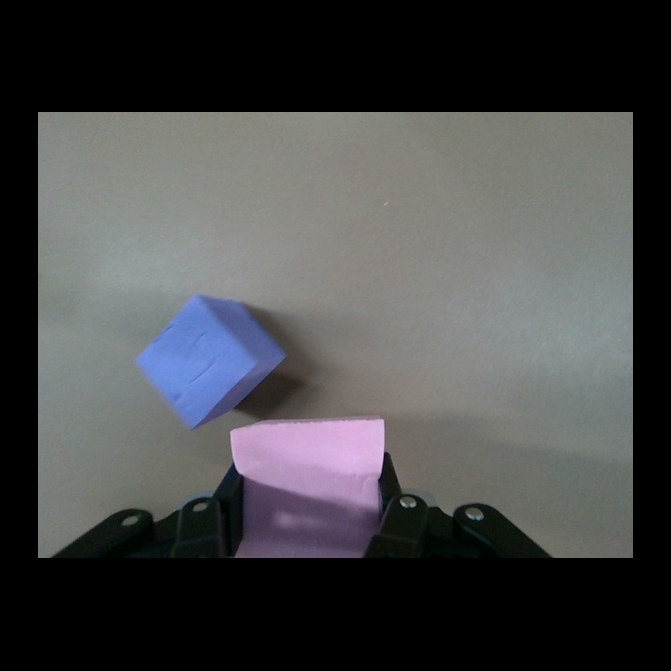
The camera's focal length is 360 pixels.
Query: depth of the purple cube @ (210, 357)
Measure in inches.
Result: 8.4 in
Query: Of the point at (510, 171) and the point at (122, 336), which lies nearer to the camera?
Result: the point at (510, 171)
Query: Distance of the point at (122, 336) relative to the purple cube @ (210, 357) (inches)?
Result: 5.2 in
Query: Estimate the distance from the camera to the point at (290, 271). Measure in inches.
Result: 10.7 in
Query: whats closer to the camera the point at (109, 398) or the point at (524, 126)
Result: the point at (524, 126)
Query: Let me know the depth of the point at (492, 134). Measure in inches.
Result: 9.7 in
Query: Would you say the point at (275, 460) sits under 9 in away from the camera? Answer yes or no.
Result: yes
